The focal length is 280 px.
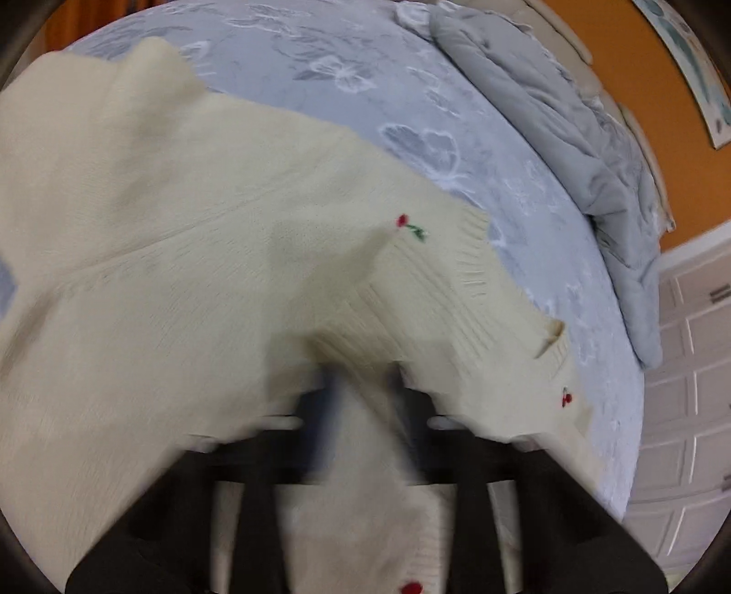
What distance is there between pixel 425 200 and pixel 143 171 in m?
0.192

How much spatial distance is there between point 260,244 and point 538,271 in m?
0.289

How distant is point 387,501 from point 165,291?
5.93 inches

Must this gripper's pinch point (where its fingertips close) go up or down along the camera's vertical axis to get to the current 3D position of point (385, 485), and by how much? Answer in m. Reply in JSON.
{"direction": "down", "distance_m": 0.064}

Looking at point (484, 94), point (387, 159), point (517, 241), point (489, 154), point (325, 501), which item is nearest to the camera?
point (325, 501)

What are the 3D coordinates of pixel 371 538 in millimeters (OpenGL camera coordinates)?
(4, -129, -110)

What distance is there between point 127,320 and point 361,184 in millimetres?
156

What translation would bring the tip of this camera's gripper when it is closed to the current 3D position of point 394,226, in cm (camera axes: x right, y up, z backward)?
(1.9, 8.0, -4.7)

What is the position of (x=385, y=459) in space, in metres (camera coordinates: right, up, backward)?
(0.011, -0.084, -0.129)

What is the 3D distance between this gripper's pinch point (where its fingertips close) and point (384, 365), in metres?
0.013

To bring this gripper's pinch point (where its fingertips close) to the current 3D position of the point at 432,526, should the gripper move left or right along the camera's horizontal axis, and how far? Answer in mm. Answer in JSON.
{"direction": "right", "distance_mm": 43}

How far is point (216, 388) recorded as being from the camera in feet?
0.334

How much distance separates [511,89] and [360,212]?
54.3cm

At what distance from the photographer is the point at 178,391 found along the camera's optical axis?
0.306ft

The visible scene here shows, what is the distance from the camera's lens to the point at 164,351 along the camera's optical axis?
9.4cm

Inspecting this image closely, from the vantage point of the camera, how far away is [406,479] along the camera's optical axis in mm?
131

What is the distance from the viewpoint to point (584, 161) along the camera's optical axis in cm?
47.6

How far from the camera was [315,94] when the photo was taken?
0.597 ft

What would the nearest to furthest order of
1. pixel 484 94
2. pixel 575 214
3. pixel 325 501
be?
pixel 325 501 < pixel 484 94 < pixel 575 214

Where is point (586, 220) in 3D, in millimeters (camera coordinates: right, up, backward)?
(579, 200, -546)

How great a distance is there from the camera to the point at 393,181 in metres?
0.191

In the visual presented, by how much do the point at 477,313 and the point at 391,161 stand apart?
0.129 meters

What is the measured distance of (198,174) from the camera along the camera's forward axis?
121mm

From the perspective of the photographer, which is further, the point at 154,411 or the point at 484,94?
the point at 484,94

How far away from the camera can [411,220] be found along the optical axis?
18.7 cm

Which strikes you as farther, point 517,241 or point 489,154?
point 489,154

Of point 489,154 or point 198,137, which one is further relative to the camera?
point 489,154
